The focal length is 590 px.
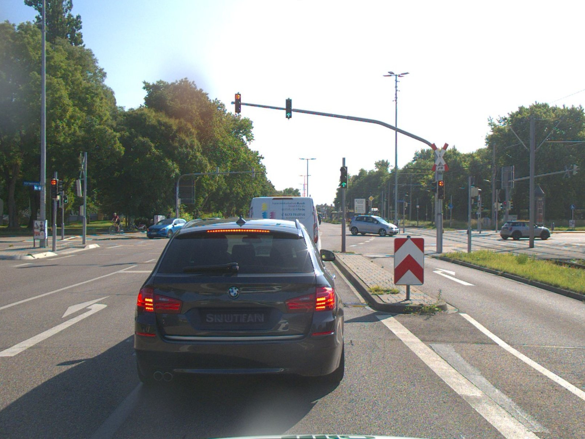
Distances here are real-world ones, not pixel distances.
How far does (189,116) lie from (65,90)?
14382 millimetres

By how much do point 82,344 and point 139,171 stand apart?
4959cm

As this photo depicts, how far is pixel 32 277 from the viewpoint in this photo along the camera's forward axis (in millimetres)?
15930

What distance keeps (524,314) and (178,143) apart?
51146 mm

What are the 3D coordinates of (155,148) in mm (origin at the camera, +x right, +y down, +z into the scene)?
(-13285, -6550, 57349)

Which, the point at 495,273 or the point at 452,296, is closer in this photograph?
the point at 452,296

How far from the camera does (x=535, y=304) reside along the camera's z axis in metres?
10.6

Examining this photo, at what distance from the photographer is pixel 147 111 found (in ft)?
198

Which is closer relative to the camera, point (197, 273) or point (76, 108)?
point (197, 273)

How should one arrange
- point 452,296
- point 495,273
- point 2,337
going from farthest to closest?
1. point 495,273
2. point 452,296
3. point 2,337

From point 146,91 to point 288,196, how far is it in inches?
2242

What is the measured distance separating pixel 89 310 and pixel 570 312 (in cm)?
801

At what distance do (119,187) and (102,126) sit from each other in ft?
24.2

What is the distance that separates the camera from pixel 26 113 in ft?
154

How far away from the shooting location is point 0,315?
372 inches

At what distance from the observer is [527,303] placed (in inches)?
414

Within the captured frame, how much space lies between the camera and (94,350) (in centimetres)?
686

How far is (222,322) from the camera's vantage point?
15.0ft

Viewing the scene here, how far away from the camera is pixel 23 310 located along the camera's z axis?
32.1 feet

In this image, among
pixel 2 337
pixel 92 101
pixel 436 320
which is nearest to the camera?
pixel 2 337

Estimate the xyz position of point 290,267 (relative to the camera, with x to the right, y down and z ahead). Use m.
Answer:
(-0.02, 0.36, 4.61)

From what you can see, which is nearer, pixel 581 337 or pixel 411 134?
pixel 581 337

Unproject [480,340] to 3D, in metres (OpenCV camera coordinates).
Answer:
(2.41, 1.47, 7.52)
